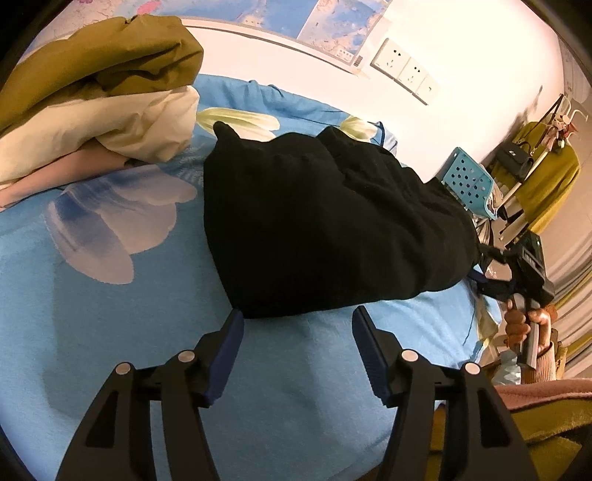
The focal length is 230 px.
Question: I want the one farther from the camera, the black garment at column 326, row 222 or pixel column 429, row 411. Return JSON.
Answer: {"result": "black garment at column 326, row 222"}

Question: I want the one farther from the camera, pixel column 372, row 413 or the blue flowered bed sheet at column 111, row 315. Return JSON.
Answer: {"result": "pixel column 372, row 413"}

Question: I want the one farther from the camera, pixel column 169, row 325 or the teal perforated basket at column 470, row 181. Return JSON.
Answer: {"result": "teal perforated basket at column 470, row 181"}

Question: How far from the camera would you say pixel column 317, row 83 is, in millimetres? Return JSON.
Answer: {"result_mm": 371}

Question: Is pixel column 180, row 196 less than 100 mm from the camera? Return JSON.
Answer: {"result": false}

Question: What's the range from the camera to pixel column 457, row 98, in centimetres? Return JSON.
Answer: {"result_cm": 46.2}

